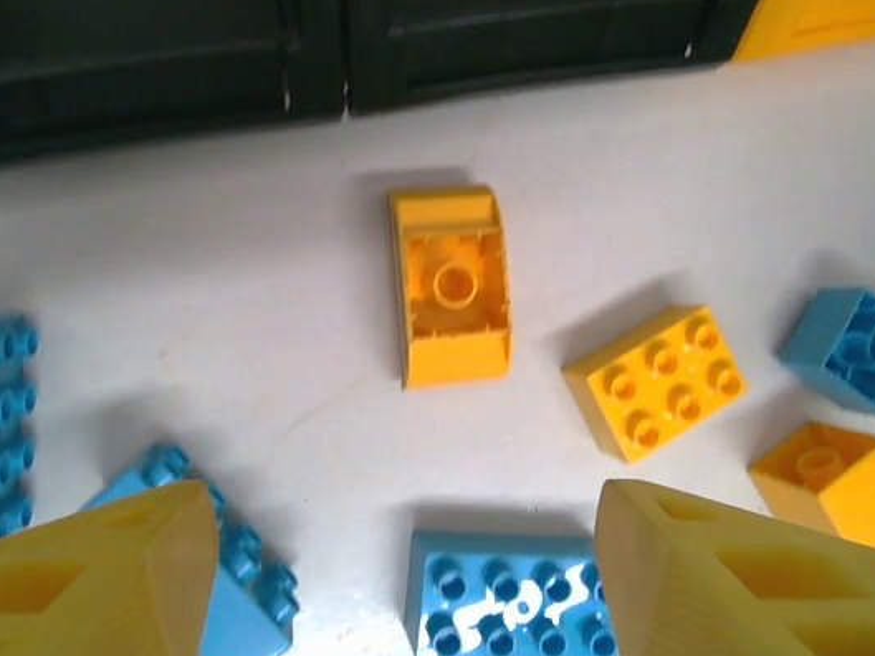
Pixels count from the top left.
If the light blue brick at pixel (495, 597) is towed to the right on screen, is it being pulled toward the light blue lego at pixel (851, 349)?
Yes.
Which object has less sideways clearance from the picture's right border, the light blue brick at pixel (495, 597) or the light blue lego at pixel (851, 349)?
The light blue lego.
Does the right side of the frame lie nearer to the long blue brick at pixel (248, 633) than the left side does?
No.
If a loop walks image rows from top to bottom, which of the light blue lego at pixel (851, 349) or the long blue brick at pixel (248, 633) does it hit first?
The light blue lego.
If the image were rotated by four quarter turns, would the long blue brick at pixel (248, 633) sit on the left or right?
Left.
